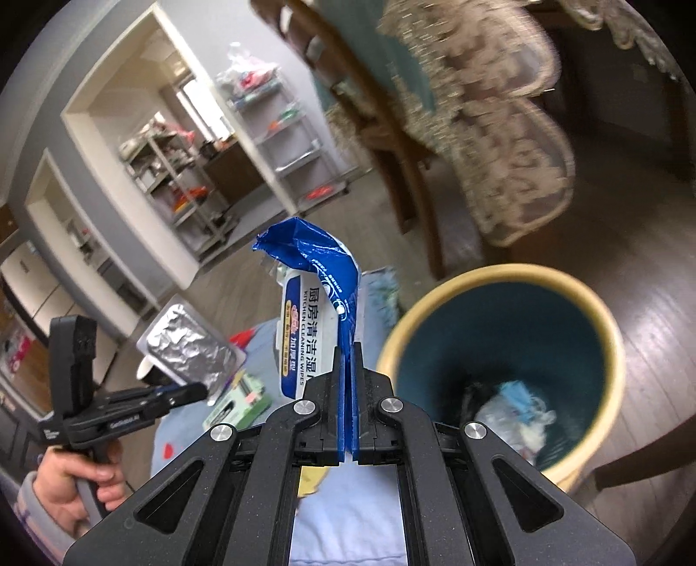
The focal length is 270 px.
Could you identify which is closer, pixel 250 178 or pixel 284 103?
pixel 284 103

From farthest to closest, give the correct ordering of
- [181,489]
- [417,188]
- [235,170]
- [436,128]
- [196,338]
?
[235,170] > [417,188] > [436,128] > [196,338] > [181,489]

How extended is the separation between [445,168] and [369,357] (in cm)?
118.3

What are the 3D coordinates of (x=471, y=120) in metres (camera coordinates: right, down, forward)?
(0.117, -0.159, 0.199)

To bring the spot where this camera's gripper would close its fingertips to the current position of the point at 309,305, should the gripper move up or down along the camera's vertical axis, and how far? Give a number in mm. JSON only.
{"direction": "up", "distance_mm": 26}

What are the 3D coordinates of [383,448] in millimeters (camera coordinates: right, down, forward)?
(10, 45, 65)

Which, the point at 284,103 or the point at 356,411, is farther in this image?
the point at 284,103

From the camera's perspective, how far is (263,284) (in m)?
1.223

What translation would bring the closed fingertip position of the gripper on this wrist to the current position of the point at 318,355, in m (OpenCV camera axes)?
(-0.018, 0.000, 0.011)

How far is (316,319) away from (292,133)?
164.6 centimetres

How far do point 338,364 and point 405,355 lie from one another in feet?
0.687

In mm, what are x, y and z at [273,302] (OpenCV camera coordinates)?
(-301, 59, 1049)

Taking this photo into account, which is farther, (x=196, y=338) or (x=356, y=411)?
(x=196, y=338)

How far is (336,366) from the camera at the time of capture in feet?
0.337

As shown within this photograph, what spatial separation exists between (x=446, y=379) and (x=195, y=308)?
5.272ft

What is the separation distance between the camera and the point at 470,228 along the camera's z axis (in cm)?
79.0

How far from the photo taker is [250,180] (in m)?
3.210

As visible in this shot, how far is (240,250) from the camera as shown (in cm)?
182.2

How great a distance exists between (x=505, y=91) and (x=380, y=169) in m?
0.702

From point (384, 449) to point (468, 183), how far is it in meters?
0.306

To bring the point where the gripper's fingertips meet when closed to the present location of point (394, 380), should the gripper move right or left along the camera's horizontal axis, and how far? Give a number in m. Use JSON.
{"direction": "right", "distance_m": 0.048}

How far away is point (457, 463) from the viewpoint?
61 mm

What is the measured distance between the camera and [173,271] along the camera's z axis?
6.168 ft

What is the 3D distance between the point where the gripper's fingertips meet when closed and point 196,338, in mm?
173

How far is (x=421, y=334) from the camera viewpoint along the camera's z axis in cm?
31.3

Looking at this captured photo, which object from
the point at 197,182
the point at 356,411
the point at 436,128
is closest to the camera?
the point at 356,411

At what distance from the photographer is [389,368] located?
27.7 centimetres
